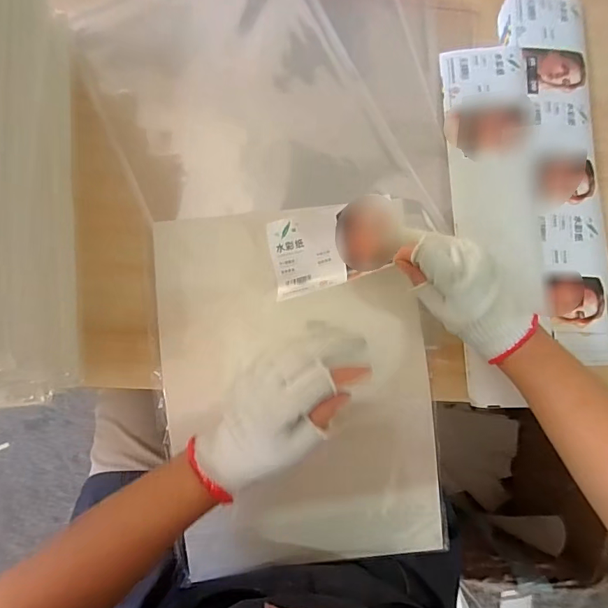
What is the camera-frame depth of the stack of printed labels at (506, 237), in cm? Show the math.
Edge pixels: (483, 47), (515, 407)
Physical size across the view: about 38.8 cm
Size in pixels = sqrt((515 - 483)^2 + (407 - 47)^2) = 361 px
Focal length: about 440 px
Depth = focal length * physical size / size in pixels = 440 * 38.8 / 361 = 47.3 cm
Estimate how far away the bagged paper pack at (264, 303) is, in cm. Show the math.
Edge pixels: (273, 212), (320, 562)
Physical size across the view: about 35.5 cm
Size in pixels = sqrt((320 - 273)^2 + (562 - 212)^2) = 353 px
Depth = focal length * physical size / size in pixels = 440 * 35.5 / 353 = 44.2 cm
